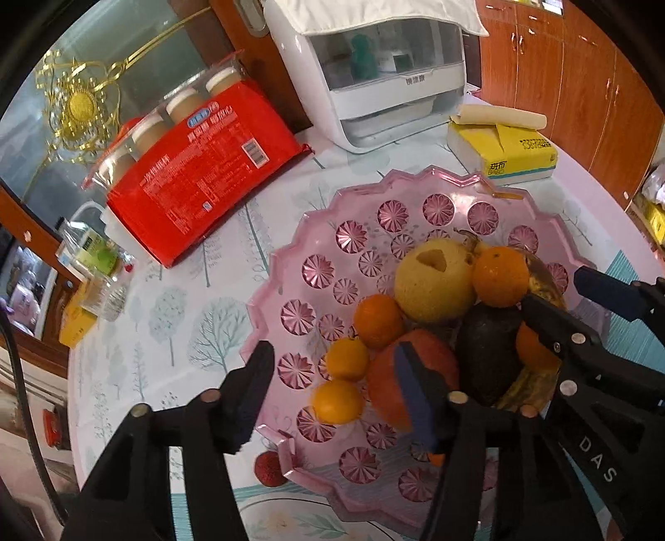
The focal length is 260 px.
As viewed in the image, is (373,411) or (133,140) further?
(133,140)

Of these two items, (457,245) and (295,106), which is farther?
(295,106)

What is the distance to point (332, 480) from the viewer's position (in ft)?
0.397

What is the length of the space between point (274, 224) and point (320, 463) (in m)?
0.279

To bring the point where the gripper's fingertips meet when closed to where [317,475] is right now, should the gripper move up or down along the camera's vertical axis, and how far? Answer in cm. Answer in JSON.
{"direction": "down", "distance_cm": 8.2}

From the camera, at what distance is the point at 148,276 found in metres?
0.371

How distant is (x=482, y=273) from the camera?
14.3cm

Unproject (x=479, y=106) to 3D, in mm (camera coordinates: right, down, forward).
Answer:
(174, -207, 209)

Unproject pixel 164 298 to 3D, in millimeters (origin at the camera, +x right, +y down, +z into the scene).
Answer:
(-253, 24, 328)

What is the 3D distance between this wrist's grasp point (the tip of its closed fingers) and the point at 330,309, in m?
0.085

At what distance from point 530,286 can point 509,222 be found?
7.0 centimetres

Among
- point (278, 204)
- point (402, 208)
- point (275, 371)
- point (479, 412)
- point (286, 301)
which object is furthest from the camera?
point (278, 204)

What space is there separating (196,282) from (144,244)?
11.1 centimetres

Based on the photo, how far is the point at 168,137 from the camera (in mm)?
249

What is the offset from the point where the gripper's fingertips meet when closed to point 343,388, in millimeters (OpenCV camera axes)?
(9, 34, 26)

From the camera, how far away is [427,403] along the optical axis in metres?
0.071

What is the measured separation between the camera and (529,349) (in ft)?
0.361

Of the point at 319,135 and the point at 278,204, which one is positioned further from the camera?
the point at 319,135

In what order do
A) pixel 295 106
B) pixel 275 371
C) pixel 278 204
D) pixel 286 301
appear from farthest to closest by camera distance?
pixel 295 106 → pixel 278 204 → pixel 286 301 → pixel 275 371

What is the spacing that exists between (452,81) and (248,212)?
0.371m

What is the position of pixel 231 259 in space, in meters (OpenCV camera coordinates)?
(-0.131, -0.030, 0.319)

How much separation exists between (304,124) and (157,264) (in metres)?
0.383

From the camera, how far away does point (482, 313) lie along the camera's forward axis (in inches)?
6.05

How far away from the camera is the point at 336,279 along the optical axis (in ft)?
0.728

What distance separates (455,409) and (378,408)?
9.6cm

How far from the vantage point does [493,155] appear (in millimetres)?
221

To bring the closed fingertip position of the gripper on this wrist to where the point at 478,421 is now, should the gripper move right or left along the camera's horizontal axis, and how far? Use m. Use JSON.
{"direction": "right", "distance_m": 0.044}
